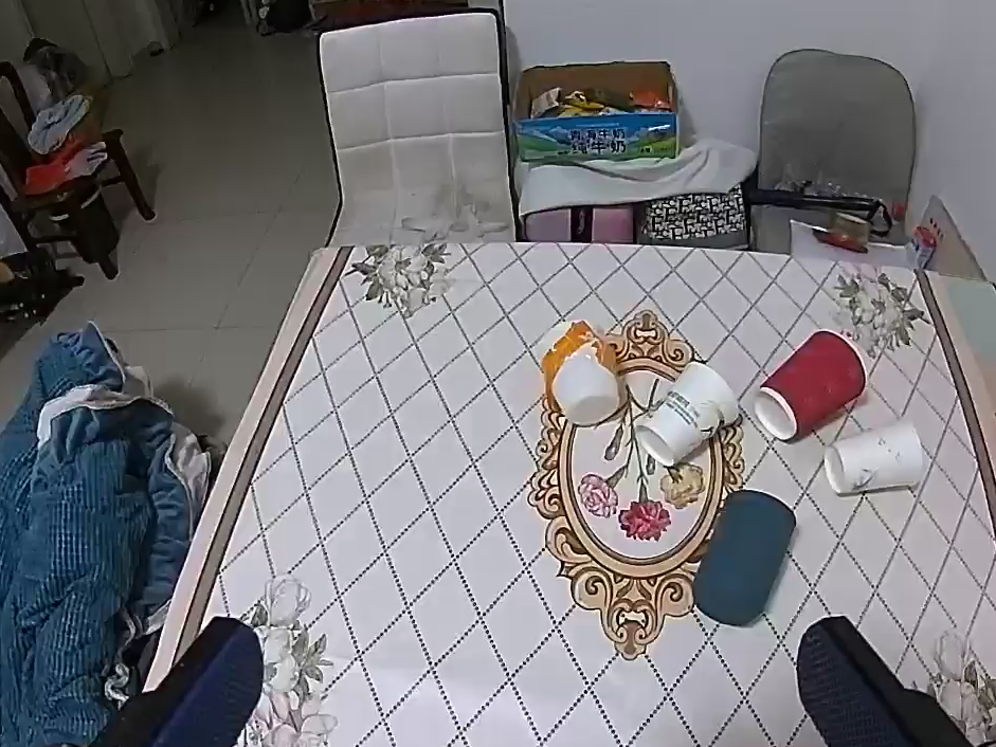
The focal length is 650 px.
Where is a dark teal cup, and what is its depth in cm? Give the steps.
Pixel: (746, 557)
Edge pixels: (720, 623), (769, 494)
Size in the image = √((769 - 720)² + (623 - 494)²) = 138 px
True size ≈ 12.2 cm
Depth = focal length × true size / size in the image = 650 × 12.2 / 138 = 57.5 cm
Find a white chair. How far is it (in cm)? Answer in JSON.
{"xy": [416, 132], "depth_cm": 135.9}
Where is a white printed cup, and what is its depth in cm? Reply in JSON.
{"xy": [686, 411], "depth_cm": 62.3}
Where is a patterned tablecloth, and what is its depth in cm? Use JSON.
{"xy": [416, 557], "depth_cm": 61.3}
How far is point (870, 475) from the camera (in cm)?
58.8
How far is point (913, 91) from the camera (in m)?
1.22
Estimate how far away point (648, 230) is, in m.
1.36
